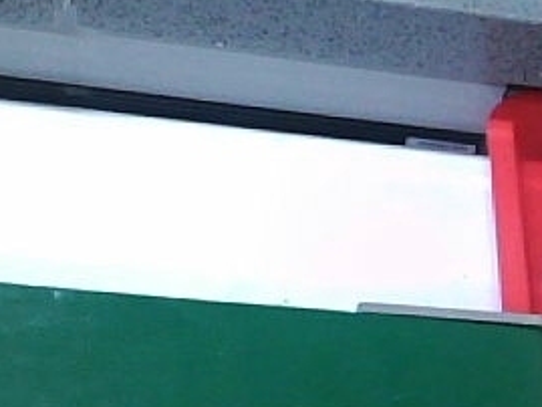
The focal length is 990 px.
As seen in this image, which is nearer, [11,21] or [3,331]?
[3,331]

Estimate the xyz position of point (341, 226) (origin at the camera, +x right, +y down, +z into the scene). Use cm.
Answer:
(3.5, 1.2, 49.6)

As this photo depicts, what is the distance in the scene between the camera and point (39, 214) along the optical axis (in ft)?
1.613

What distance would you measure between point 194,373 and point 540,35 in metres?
0.242

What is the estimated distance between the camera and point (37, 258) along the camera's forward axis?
18.57 inches

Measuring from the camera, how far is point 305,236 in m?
0.490

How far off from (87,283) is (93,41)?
130 millimetres

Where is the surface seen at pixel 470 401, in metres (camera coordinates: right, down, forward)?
(0.070, 0.070, 0.343)

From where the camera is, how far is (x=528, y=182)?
521 millimetres

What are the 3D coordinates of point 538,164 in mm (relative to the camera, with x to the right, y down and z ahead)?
(145, -22, 530)

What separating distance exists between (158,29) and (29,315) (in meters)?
0.186

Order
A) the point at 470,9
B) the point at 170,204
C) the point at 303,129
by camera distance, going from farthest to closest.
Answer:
the point at 303,129 → the point at 170,204 → the point at 470,9

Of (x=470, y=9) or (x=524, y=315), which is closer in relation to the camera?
(x=524, y=315)

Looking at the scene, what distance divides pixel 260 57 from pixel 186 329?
19.8cm

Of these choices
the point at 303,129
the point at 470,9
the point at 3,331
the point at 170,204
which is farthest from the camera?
the point at 303,129

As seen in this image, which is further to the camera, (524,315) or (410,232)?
(410,232)

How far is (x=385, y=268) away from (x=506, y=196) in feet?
0.223

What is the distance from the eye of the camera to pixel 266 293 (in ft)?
1.520

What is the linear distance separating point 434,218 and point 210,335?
18.3 cm

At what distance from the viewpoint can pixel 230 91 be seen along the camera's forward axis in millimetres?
537

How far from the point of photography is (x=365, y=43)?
1.591ft

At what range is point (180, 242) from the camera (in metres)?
0.483

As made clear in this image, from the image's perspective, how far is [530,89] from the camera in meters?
0.502
